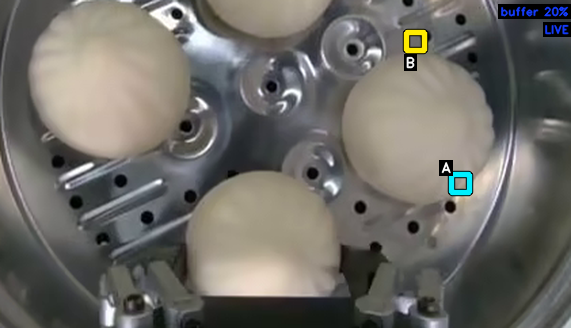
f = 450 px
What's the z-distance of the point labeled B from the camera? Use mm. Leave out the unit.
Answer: 256
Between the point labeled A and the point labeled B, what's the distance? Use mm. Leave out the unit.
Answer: 87
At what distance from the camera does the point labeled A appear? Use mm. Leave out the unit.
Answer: 220
